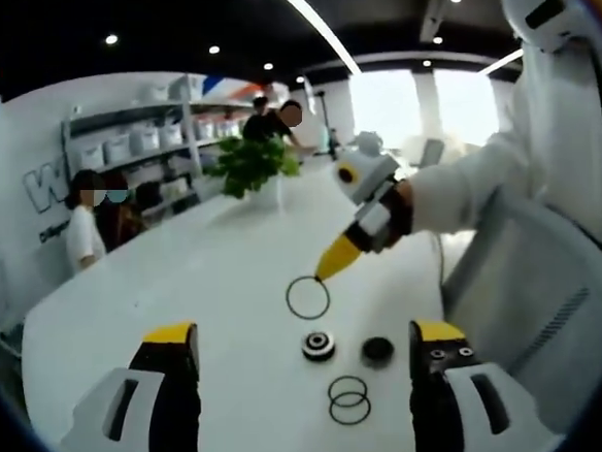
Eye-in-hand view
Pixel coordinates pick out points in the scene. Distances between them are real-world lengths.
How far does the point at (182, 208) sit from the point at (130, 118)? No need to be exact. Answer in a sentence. The estimated distance from the point at (182, 208) to the point at (130, 118) is 1.3 meters.
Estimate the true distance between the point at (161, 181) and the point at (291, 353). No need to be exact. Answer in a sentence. The distance separating the point at (161, 181) and the point at (291, 353) is roughly 2.8 meters.
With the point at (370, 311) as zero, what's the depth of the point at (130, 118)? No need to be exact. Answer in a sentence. Subtracting the depth of the point at (370, 311) from that of the point at (130, 118) gives 1.3 meters.
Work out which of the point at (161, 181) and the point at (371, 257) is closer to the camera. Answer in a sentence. Measured from the camera, the closer of the point at (161, 181) and the point at (371, 257) is the point at (371, 257).
